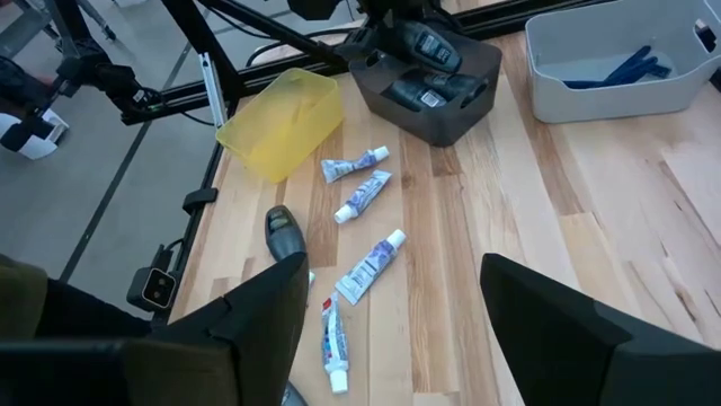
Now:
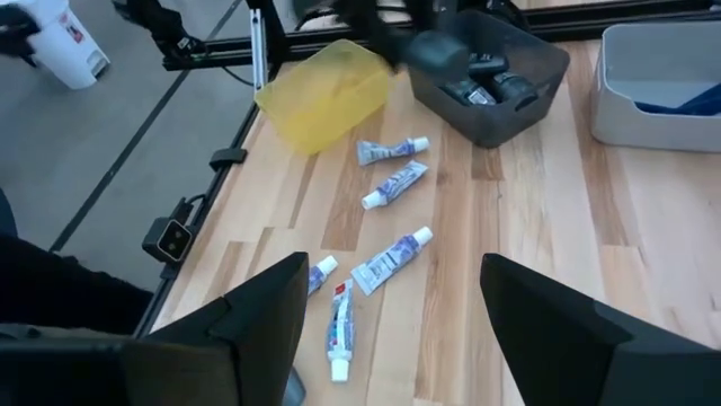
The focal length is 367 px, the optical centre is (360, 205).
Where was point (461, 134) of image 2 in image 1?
[417, 138]
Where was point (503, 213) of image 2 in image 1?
[467, 204]
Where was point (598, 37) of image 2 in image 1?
[522, 29]
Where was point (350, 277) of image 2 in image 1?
[335, 291]
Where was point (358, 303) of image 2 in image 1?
[346, 314]
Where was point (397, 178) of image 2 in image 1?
[364, 189]
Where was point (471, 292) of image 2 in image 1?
[451, 283]
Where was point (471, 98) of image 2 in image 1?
[422, 102]
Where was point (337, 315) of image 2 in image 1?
[328, 328]
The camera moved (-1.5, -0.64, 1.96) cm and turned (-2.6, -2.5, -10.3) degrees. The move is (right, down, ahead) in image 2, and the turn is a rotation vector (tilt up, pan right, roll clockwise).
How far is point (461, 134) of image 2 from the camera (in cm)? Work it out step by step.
In image 1: (417, 138)
Lens distortion: small
Without the rotation = (417, 138) rotated by (2.6, 2.5, 10.3) degrees = (447, 133)
Shift in x = 447 - 461 = -14 px
Pixels from centre = 447 - 360 = 87 px
Depth = (focal length * move right - pixels from centre * move ahead) / shift = (367 * (-1.5) - 87 * 1.96) / (-14) = (-550.5 - 170.52) / (-14) = -721.02 / (-14) = 51.5 cm
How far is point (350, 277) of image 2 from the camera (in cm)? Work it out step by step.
In image 1: (335, 291)
Lens distortion: small
Without the rotation = (335, 291) rotated by (2.6, 2.5, 10.3) degrees = (338, 269)
Shift in x = 338 - 350 = -12 px
Pixels from centre = 338 - 360 = -22 px
Depth = (focal length * move right - pixels from centre * move ahead) / shift = (367 * (-1.5) - (-22) * 1.96) / (-12) = (-550.5 - (-43.12)) / (-12) = -507.38 / (-12) = 42.3 cm
